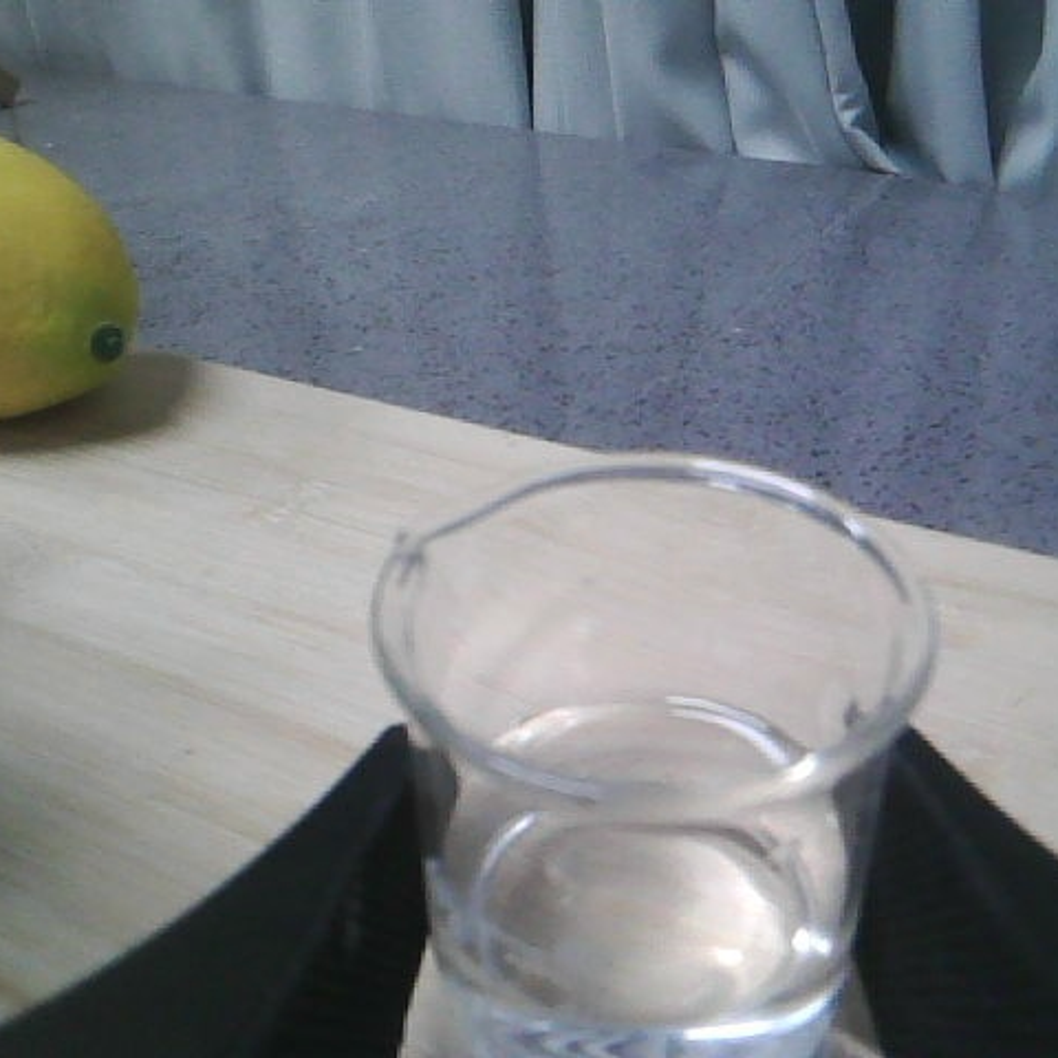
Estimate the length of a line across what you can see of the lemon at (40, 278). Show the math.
Actual span ≈ 5.6 cm
Opposite edges: (40, 155), (40, 408)
Span in the image = 408 − 155 = 253 px
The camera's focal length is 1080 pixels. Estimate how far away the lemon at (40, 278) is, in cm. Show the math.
Depth = focal length × actual span ÷ span in the image = 1080 × 5.6 ÷ 253 = 23.9 cm
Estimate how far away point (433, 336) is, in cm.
34.4
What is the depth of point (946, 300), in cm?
36.9
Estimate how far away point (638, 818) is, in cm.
14.0
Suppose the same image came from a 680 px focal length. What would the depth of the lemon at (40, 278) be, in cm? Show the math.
Depth = focal length × actual span ÷ span in the image = 680 × 5.6 ÷ 253 = 15.1 cm
